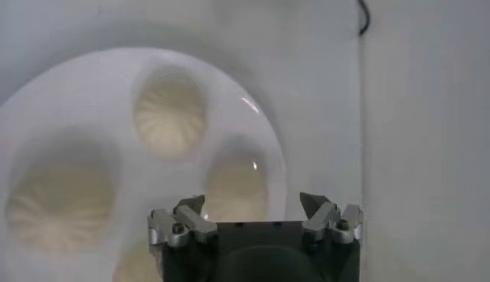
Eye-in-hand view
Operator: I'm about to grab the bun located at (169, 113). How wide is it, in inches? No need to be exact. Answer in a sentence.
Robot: The bun located at (169, 113) has a width of 3 in.
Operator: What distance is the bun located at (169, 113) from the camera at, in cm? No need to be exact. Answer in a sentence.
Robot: The camera is separated from the bun located at (169, 113) by 30 cm.
